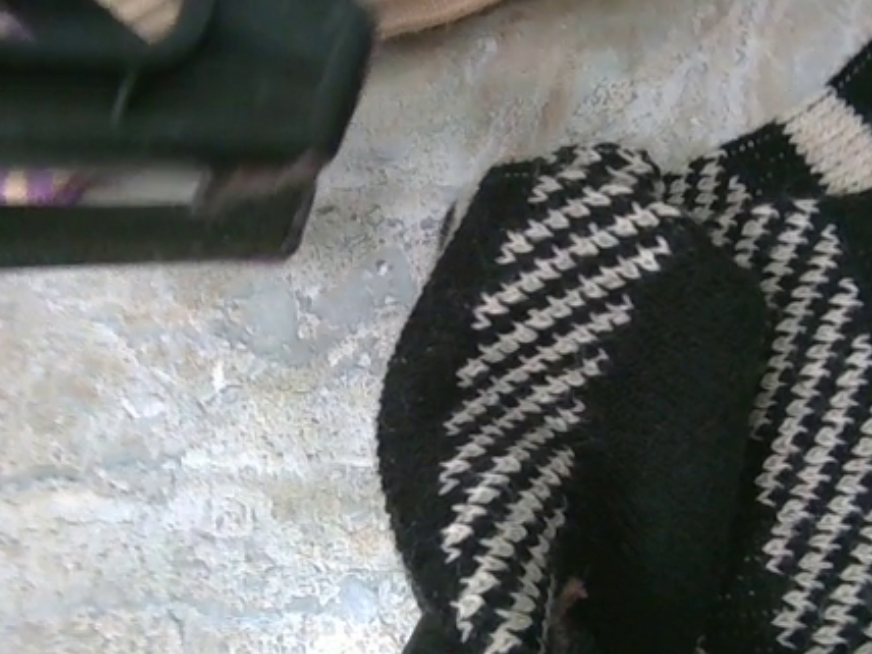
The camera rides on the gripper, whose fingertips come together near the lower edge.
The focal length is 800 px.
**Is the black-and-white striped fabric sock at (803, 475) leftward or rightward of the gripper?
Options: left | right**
right

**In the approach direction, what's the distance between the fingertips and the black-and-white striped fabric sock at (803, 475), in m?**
0.006 m

